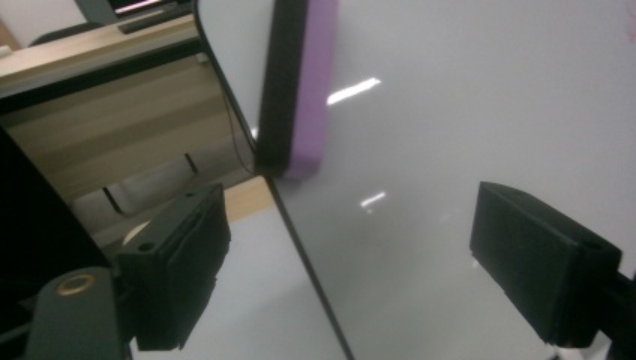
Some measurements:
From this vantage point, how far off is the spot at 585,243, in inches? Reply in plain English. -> The depth of the spot at 585,243 is 2.5 in.
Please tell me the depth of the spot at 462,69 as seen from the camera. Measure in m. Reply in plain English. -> The depth of the spot at 462,69 is 0.210 m.
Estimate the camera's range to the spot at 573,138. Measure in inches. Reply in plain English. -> From the lens, the spot at 573,138 is about 8.8 in away.
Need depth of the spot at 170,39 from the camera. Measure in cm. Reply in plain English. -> The spot at 170,39 sits 96.3 cm from the camera.
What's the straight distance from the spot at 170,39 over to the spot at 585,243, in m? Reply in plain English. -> As the crow flies, the spot at 170,39 to the spot at 585,243 is 1.113 m.
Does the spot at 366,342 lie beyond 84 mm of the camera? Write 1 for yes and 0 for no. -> 1
